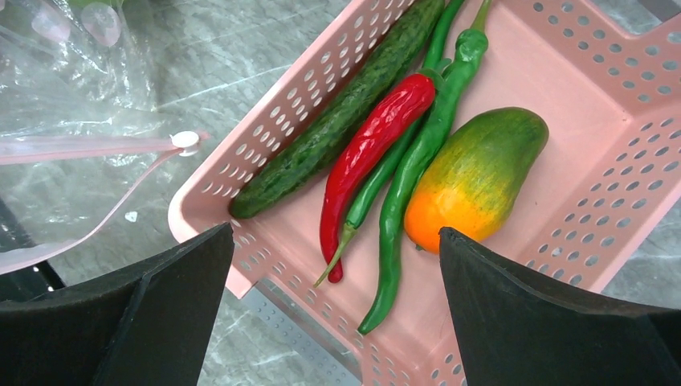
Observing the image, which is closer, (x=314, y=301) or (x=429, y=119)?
(x=314, y=301)

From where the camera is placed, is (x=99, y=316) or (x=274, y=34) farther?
(x=274, y=34)

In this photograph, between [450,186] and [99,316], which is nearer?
[99,316]

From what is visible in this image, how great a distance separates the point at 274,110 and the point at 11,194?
23.7 centimetres

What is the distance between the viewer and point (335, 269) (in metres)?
0.261

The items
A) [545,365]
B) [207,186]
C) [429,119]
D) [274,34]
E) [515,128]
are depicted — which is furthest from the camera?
[274,34]

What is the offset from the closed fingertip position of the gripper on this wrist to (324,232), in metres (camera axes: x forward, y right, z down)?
(0.104, -0.011, 0.011)

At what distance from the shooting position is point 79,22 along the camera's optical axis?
28.0 centimetres

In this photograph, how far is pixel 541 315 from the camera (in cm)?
7.0

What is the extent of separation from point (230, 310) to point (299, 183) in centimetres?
11.5

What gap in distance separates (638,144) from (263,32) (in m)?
0.295

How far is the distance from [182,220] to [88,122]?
164mm

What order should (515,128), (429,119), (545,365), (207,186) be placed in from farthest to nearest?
(429,119), (515,128), (207,186), (545,365)

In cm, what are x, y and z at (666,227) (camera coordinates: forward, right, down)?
(27.5, 25.5, 2.9)

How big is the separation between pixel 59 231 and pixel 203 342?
233 mm

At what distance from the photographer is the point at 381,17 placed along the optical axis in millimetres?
232

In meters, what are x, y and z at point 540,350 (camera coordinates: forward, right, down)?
(0.071, 0.040, 0.033)

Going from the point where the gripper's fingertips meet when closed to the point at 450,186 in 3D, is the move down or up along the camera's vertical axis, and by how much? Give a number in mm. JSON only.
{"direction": "up", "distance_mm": 22}

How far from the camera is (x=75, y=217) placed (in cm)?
27.3

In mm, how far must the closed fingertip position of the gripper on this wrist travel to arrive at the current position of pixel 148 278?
76

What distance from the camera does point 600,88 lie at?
27.4cm

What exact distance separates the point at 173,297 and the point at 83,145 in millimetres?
246

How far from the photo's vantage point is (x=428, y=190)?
0.760 ft

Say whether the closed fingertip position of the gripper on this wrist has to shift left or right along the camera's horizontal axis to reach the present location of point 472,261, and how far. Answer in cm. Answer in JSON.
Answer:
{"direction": "right", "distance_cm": 4.5}

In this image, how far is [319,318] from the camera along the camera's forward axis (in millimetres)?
221

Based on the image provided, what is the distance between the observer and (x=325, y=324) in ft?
0.726

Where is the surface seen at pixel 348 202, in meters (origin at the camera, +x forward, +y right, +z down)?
(0.262, 0.001, 0.008)
